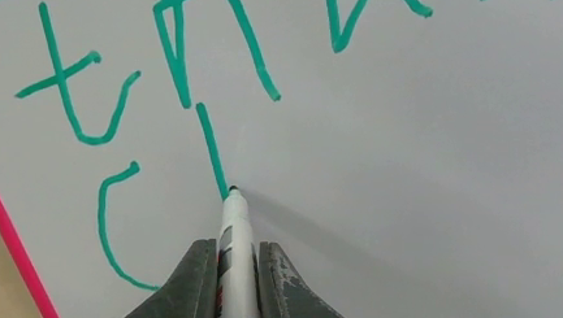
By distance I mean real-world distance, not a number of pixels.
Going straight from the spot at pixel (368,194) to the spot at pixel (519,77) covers 6.0 cm.
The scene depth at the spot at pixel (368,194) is 19.5 cm.
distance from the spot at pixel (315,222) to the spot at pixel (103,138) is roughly 7.8 cm
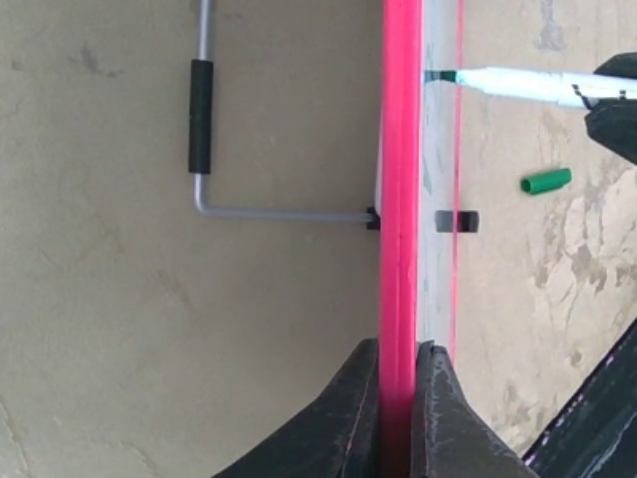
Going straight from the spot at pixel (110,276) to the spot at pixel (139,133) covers 6.7 cm.
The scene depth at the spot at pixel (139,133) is 33.1 cm.
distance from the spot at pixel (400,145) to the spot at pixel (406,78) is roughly 1.1 cm
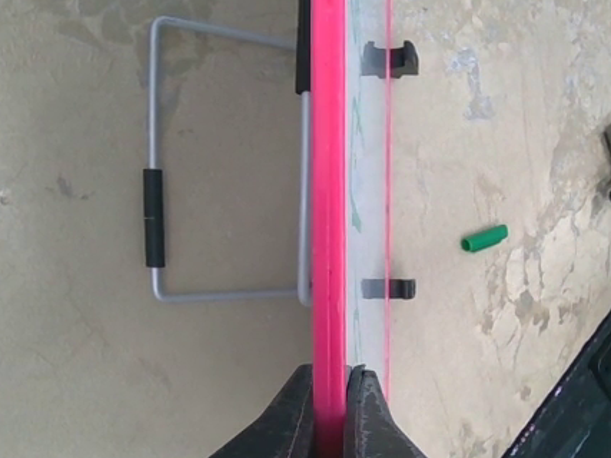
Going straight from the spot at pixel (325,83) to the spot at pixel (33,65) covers 25.7 cm.
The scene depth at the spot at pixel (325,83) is 10.7 cm.
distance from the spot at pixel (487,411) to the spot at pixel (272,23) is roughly 33.3 cm
